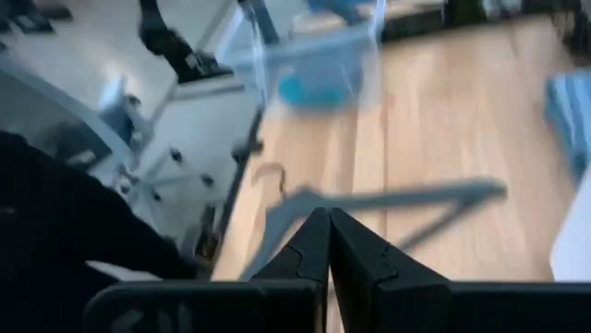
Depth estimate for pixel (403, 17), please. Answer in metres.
Around 0.577 m.
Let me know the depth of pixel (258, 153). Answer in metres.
It's 0.521 m away.
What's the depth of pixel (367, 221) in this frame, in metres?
Roughly 0.379 m from the viewpoint.
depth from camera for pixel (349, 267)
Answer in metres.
Somewhere near 0.073 m.
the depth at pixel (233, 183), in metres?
0.499 m or so.
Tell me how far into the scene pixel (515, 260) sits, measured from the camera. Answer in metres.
It's roughly 0.300 m from the lens.
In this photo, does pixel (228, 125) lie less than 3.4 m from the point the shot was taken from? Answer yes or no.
Yes.
